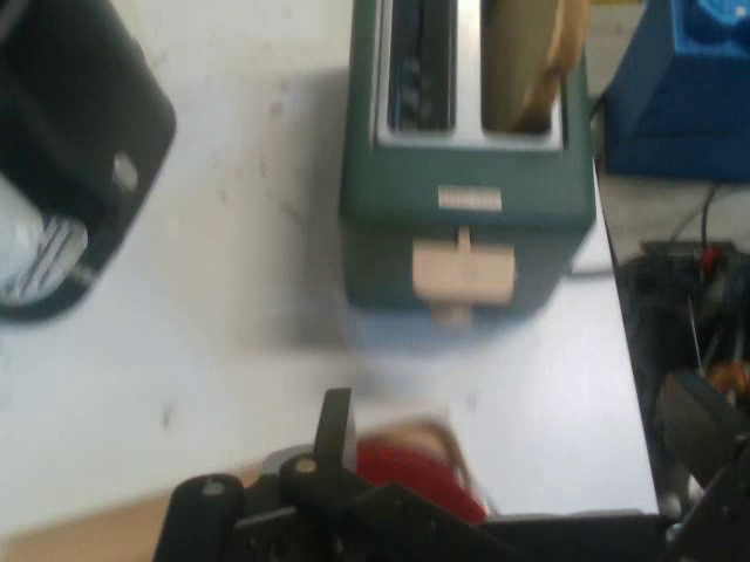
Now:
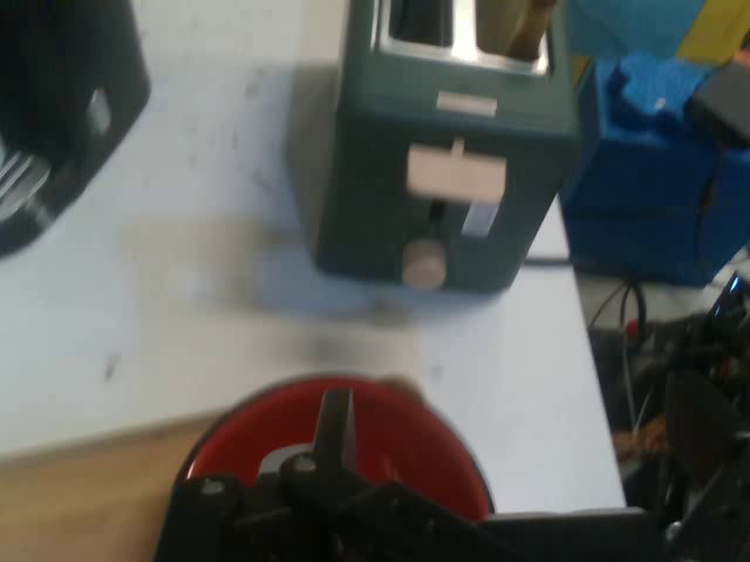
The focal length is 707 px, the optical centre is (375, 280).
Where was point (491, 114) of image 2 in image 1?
[496, 208]
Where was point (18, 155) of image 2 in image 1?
[54, 220]
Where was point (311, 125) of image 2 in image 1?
[338, 137]
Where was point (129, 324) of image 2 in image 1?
[179, 376]
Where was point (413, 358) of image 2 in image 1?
[447, 391]
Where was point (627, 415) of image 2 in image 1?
[694, 354]
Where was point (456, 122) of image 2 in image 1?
[459, 218]
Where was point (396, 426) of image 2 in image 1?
[423, 492]
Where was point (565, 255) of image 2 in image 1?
[608, 265]
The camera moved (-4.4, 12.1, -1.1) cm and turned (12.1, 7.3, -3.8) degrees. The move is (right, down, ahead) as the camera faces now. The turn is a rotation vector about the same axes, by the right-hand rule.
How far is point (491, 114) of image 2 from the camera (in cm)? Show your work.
In image 1: (496, 208)
Lens distortion: small
Without the rotation = (496, 208) rotated by (-12.1, -7.3, 3.8) degrees = (404, 363)
Parallax in y = 363 - 114 = 249 px
Pixels from centre = 363 - 280 = 83 px
Depth = (focal length × move down - pixels from centre × move ahead) / parallax = (707 × 12.1 - 83 × (-1.1)) / 249 = (8554.7 - (-91.3)) / 249 = 8646 / 249 = 34.7 cm
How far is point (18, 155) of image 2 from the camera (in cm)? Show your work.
In image 1: (54, 220)
Lens distortion: small
Without the rotation = (54, 220) rotated by (-12.1, -7.3, 3.8) degrees = (-63, 345)
Parallax in y = 345 - 155 = 190 px
Pixels from centre = 345 - 280 = 65 px
Depth = (focal length × move down - pixels from centre × move ahead) / parallax = (707 × 12.1 - 65 × (-1.1)) / 190 = (8554.7 - (-71.5)) / 190 = 8626.2 / 190 = 45.4 cm
